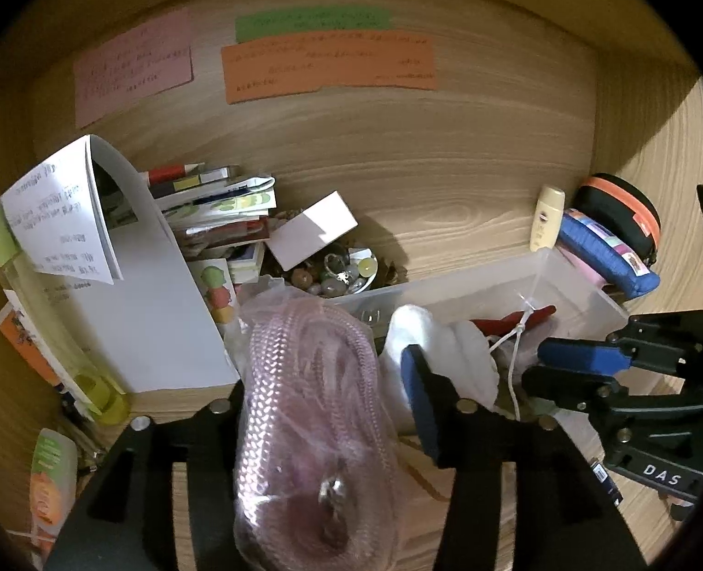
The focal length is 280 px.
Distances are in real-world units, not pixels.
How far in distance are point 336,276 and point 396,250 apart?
0.391ft

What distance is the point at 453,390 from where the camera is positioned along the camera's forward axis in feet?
0.30

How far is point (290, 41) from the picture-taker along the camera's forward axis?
179 millimetres

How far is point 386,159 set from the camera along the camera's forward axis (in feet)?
0.87

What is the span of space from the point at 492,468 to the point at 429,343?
0.07 metres

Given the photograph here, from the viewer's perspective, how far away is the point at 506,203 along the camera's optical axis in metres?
0.33

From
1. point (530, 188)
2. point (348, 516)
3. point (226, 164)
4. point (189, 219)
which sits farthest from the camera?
point (530, 188)

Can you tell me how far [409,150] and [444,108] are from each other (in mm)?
64

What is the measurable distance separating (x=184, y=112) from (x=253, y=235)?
152mm

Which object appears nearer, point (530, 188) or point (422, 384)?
point (422, 384)

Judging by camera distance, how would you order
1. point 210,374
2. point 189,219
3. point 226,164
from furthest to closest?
point 226,164 > point 210,374 > point 189,219

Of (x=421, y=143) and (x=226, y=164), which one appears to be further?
(x=421, y=143)

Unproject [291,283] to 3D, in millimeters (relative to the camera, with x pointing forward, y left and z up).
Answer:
(229, 49, 1)

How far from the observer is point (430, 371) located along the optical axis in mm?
102

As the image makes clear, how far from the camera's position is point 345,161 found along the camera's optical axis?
0.26 m

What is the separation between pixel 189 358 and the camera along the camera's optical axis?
193 millimetres

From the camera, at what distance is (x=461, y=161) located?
28.4 cm

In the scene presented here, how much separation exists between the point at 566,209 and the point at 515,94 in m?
0.21

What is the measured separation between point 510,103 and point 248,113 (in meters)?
0.30

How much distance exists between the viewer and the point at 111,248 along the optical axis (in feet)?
0.29

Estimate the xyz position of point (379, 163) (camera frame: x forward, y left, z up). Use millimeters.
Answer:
(267, -29, 124)

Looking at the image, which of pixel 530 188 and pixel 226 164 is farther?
pixel 530 188

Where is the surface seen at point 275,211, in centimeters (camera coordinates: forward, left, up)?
(26.8, 7.6, 7.4)
